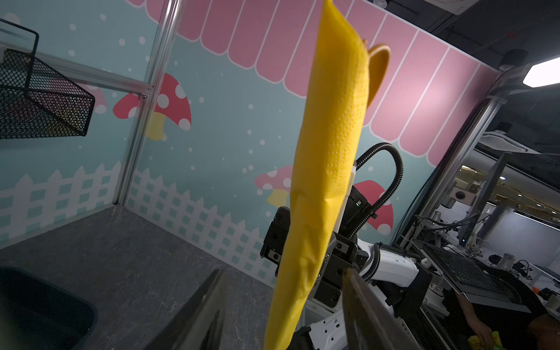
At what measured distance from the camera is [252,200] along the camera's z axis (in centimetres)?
73.2

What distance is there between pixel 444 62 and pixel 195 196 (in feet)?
3.067

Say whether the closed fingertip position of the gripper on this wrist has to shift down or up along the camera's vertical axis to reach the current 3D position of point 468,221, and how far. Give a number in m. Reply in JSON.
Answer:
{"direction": "down", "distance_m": 0.066}

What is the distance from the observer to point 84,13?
1.498ft

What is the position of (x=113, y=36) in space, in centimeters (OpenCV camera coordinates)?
(-46.3, -33.6, 53.1)

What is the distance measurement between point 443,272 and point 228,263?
2.266ft

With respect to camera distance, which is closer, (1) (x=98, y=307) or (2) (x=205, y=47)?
(1) (x=98, y=307)

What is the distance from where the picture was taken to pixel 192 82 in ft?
2.259

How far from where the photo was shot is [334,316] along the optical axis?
455 millimetres

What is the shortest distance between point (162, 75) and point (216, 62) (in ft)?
0.676

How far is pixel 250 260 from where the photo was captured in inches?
30.39

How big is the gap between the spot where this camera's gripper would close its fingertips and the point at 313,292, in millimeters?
130

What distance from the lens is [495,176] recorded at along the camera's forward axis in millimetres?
458

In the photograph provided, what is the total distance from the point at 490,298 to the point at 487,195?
0.329m

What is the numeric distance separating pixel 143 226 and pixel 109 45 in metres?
0.541

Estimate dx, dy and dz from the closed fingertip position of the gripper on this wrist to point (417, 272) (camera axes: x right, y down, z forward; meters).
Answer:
(0.293, 0.161, 0.333)

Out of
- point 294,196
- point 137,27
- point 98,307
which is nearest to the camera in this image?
point 294,196

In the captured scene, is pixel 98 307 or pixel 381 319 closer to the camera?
pixel 381 319

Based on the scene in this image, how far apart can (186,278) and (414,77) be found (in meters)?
0.919

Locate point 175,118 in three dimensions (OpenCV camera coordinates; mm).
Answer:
(-397, -173, 717)

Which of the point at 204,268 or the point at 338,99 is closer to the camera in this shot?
the point at 338,99

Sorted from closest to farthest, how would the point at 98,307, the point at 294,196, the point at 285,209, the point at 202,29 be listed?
the point at 294,196, the point at 285,209, the point at 98,307, the point at 202,29

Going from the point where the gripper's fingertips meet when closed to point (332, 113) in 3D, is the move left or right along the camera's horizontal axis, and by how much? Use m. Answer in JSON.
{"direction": "right", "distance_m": 0.019}

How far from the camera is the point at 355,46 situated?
0.064 metres

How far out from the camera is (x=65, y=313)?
0.391 m

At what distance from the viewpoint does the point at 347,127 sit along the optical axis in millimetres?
73

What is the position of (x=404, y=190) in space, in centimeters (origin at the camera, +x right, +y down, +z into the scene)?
(41.4, 6.9, 66.7)
